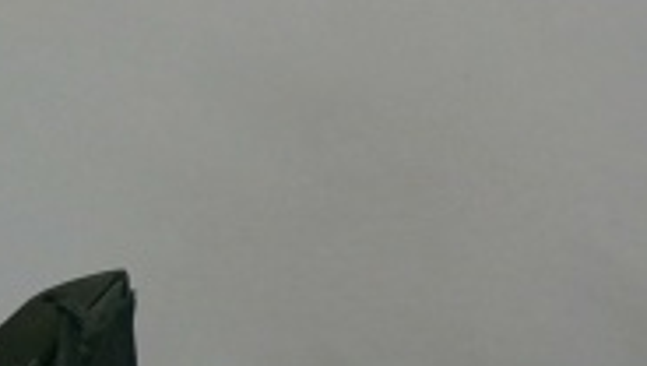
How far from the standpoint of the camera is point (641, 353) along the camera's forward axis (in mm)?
137

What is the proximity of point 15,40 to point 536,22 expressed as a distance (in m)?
0.12

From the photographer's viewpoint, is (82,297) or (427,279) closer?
(82,297)

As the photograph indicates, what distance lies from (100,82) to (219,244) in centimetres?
5.0

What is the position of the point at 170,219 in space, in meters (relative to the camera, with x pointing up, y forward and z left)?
(-0.008, 0.152, 0.030)

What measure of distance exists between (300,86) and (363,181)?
2.9cm

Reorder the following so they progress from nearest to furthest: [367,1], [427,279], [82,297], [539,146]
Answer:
[82,297], [427,279], [539,146], [367,1]

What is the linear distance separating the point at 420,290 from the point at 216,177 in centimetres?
4.8

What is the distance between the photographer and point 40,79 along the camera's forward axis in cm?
17.3

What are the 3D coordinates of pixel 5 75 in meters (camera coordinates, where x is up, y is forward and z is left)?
(0.023, 0.173, 0.069)

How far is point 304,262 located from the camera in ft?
0.48

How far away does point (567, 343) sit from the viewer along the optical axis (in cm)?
13.8

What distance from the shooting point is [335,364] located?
13.4 cm

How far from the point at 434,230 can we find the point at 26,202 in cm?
8.1

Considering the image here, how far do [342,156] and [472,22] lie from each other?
52 mm

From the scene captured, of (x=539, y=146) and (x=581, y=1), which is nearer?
(x=539, y=146)

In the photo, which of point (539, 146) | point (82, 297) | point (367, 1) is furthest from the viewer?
point (367, 1)

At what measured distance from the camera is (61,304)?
0.275 feet

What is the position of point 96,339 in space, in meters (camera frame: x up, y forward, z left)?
(-0.017, 0.082, 0.024)

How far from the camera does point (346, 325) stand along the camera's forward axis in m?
0.14

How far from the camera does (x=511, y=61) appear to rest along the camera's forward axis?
0.592 ft

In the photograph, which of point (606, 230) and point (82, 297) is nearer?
point (82, 297)

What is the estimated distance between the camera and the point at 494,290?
14.4cm
